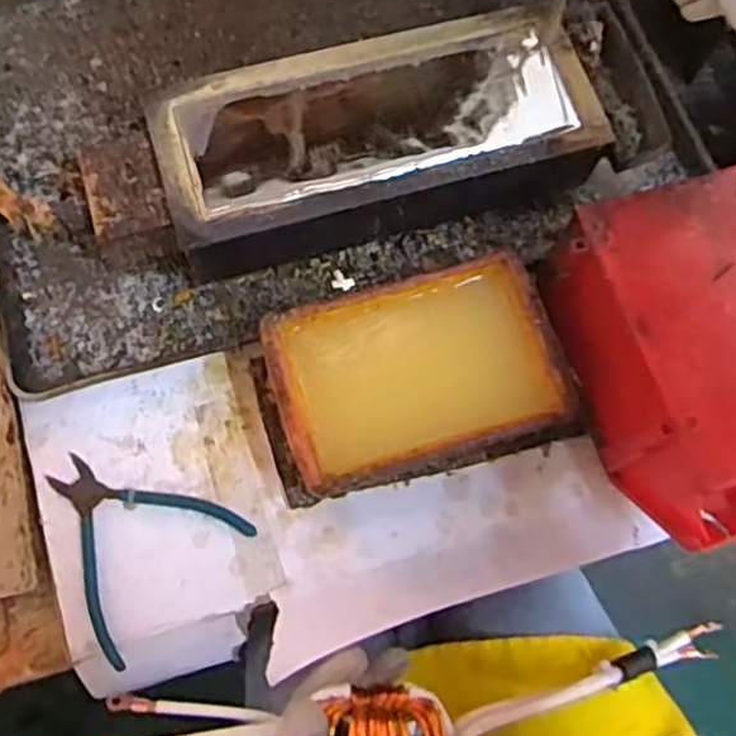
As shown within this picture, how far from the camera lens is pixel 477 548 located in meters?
0.584

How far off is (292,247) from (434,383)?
0.151 metres

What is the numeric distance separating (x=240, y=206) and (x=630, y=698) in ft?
1.486

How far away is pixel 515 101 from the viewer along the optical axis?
0.603 meters

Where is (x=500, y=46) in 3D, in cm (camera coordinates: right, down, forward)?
(10.6, -25.9, 61.8)

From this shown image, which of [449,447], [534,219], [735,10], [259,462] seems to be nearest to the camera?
[735,10]

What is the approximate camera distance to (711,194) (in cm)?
55.8

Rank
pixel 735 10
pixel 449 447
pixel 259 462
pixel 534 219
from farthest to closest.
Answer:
pixel 534 219 > pixel 259 462 > pixel 449 447 > pixel 735 10

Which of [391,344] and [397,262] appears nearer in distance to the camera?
[391,344]

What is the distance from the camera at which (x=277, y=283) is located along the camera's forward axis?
63.0 cm

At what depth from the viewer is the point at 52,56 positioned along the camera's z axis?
0.688 meters

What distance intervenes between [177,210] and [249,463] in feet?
0.640

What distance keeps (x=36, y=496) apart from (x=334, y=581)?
22.8 centimetres

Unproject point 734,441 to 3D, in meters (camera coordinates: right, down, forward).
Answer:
(0.232, 0.046, 0.506)

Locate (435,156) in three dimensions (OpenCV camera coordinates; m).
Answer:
(0.051, -0.160, 0.581)

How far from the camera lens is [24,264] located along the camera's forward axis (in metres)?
0.625

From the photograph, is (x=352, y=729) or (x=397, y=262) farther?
(x=397, y=262)

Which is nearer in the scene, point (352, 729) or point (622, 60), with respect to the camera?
point (352, 729)

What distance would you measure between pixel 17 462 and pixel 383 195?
0.337 metres

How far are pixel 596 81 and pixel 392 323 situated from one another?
0.277 meters

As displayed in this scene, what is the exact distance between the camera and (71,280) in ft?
2.053

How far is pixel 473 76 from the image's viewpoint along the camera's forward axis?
605 mm

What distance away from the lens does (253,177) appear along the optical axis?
1.874 ft
